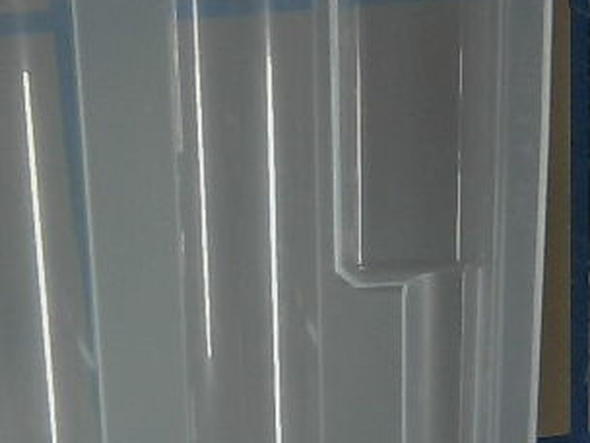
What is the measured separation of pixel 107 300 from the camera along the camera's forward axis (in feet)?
1.432

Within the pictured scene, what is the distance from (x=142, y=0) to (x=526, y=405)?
28.1 centimetres

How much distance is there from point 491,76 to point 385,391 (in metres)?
0.166

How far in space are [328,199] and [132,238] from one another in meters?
0.096

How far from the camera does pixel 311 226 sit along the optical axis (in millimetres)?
440

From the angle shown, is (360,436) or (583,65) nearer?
(583,65)

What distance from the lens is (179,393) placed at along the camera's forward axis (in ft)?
1.488

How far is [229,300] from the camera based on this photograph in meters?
0.444

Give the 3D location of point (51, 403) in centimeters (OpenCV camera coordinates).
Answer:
(-12.0, 8.9, 44.6)

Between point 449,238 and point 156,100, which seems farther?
point 449,238

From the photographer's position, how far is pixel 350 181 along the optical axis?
43.6cm

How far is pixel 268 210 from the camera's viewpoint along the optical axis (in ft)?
1.427

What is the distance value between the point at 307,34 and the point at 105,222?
0.130m

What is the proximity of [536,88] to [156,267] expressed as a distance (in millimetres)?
202

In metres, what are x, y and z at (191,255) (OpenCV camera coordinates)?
(-0.050, 0.016, 0.436)

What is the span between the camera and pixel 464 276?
0.456 meters

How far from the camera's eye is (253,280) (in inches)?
17.44

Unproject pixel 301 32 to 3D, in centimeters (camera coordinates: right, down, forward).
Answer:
(0.3, -8.8, 41.4)

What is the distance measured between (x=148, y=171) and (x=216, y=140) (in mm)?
35

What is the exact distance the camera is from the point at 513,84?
1.420 ft

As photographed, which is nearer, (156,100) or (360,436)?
(156,100)
